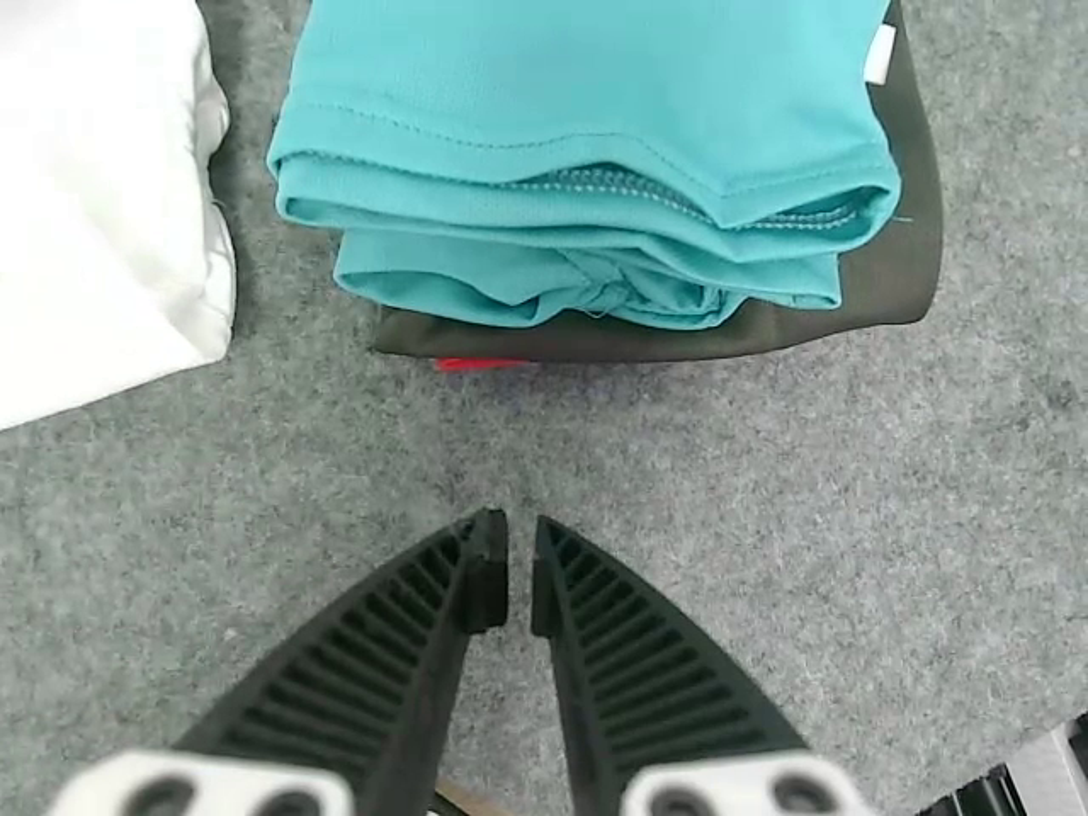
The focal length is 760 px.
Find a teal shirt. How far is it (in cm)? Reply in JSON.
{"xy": [578, 101], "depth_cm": 18.0}
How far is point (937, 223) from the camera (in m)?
0.20
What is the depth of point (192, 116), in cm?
21.5
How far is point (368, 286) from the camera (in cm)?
19.2
